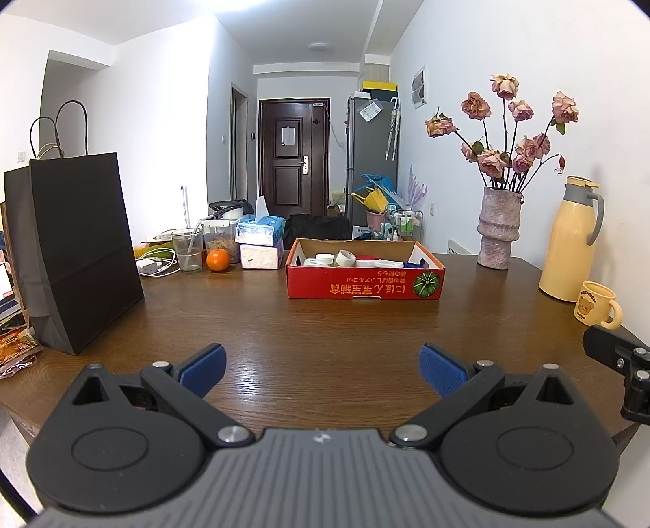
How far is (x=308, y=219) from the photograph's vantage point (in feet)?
6.960

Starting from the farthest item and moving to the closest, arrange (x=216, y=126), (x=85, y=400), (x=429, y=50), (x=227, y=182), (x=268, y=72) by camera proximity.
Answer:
(x=268, y=72), (x=227, y=182), (x=216, y=126), (x=429, y=50), (x=85, y=400)

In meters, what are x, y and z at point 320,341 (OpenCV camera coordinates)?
(-0.005, 0.111, 0.470)

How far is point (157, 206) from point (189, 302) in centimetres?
279.4

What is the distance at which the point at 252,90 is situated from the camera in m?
4.097

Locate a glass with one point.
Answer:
[187,249]

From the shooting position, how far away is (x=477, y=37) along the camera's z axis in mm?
1087

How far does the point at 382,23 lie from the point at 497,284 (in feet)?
9.901

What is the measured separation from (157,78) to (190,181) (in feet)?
4.112

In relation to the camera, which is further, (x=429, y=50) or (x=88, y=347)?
(x=429, y=50)

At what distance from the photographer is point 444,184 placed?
6.144 ft

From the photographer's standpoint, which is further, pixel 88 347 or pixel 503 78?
pixel 503 78

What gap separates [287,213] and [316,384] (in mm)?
4850

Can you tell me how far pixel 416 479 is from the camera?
0.145 feet

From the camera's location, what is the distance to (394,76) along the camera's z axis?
3.015 metres

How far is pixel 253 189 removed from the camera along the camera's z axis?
4.648 m

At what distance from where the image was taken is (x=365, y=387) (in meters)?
0.368

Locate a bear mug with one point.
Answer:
(596,305)

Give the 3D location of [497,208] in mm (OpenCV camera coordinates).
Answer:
(496, -179, 753)
